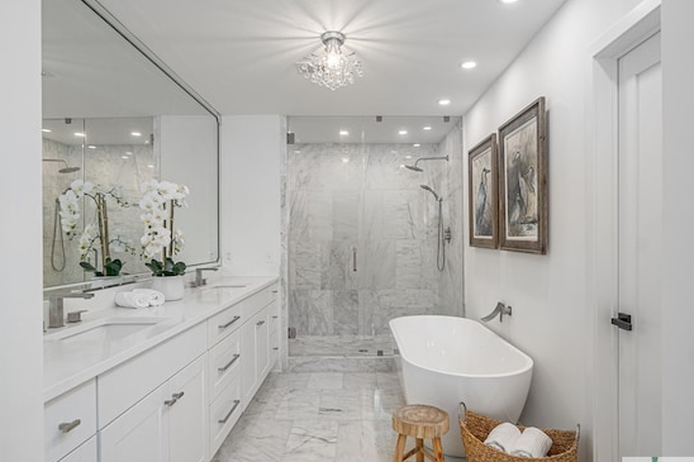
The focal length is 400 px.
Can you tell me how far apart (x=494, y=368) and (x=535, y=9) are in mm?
2214

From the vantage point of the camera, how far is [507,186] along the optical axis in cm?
274

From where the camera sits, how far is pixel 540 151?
2.23 meters

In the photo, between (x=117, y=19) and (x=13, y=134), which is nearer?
(x=13, y=134)

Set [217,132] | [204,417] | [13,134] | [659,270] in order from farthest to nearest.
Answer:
[217,132], [204,417], [659,270], [13,134]

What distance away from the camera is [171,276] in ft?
8.35

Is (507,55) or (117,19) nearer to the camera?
(117,19)

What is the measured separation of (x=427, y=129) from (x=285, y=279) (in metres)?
2.05

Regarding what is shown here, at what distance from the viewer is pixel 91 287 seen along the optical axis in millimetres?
2075

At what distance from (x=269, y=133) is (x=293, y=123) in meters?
0.26

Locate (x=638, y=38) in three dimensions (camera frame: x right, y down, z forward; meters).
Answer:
(1.14, -0.75, 1.60)

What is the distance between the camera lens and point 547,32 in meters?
2.23

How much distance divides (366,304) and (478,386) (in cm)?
208

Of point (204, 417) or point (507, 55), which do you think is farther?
point (507, 55)

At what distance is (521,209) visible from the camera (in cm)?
252

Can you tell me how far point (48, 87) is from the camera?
1.79m

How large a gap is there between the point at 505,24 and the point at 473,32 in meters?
0.18

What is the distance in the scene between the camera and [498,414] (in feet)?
7.02

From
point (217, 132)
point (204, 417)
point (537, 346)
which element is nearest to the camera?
point (204, 417)

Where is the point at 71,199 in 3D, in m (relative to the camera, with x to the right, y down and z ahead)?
(-1.30, -0.15, 1.91)

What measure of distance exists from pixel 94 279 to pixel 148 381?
934 mm

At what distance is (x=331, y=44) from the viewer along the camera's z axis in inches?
95.0

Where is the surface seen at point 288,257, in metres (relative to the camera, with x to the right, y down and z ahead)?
(-0.58, 0.27, 4.00)
